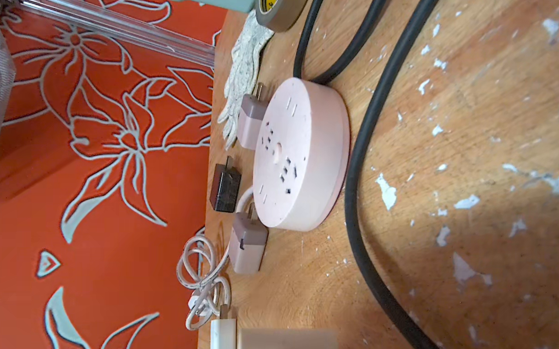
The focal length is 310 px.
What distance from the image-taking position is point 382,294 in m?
0.14

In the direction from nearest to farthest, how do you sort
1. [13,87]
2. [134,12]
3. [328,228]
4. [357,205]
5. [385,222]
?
[385,222], [357,205], [328,228], [13,87], [134,12]

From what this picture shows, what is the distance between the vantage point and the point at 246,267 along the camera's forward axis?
298 mm

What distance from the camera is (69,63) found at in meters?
0.66

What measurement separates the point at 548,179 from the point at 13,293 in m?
0.68

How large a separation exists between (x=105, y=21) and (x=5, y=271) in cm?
50.2

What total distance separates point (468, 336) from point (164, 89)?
74.8 cm

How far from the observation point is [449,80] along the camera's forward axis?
5.33 inches

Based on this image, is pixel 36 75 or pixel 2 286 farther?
pixel 36 75

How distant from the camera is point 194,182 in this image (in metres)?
0.69

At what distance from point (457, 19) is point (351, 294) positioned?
0.14 meters

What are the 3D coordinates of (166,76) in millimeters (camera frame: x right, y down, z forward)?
(-261, -208, 748)

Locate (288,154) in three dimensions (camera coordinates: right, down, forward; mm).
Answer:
(6, -11, 209)

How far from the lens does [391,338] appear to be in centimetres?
13.9

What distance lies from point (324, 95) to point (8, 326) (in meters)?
0.60

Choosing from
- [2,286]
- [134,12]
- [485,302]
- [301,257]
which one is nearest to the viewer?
[485,302]

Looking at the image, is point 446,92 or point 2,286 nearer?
point 446,92

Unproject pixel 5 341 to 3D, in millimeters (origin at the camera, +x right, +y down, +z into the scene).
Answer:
(-432, 247, 471)

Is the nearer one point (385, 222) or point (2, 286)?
point (385, 222)

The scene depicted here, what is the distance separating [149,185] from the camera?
0.65 m

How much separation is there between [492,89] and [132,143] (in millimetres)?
669

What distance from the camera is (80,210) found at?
1.899 feet

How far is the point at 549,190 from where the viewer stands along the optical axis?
0.307 ft
